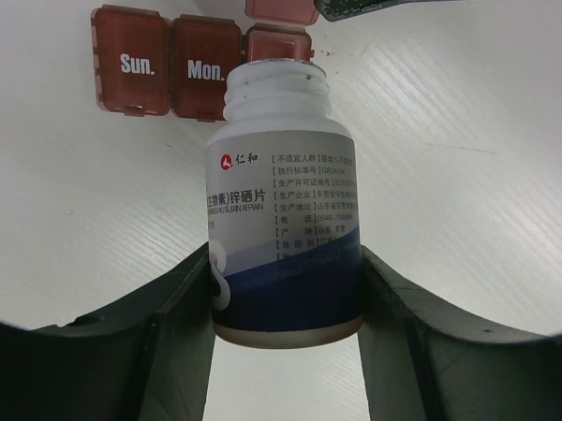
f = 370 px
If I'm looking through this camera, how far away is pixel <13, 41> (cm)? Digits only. 15.5
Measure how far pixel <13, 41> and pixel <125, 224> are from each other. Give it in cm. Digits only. 9.3
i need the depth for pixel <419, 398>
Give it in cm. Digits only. 7.0
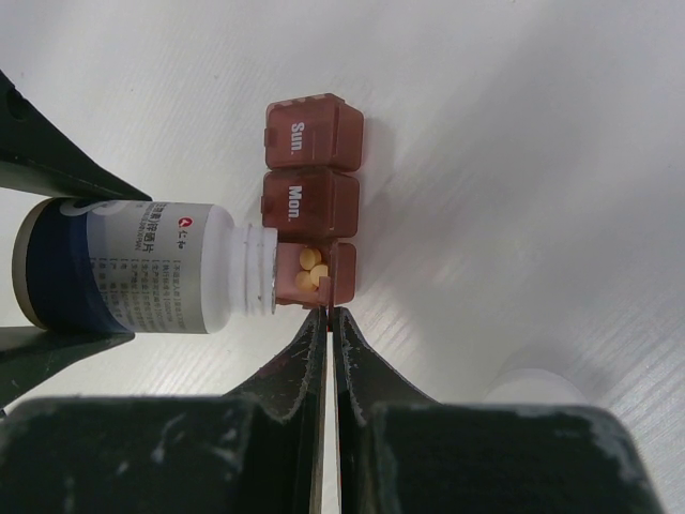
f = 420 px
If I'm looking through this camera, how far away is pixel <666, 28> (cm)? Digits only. 13.6
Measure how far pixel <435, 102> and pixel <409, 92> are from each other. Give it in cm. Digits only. 1.2
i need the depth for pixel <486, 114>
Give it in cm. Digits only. 16.1
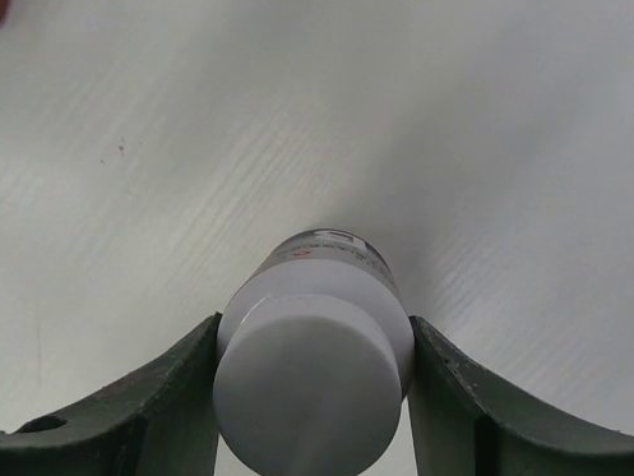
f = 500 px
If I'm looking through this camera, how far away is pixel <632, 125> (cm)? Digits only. 17.6
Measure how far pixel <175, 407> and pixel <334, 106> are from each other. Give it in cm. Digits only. 13.2
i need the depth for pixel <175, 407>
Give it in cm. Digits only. 8.2
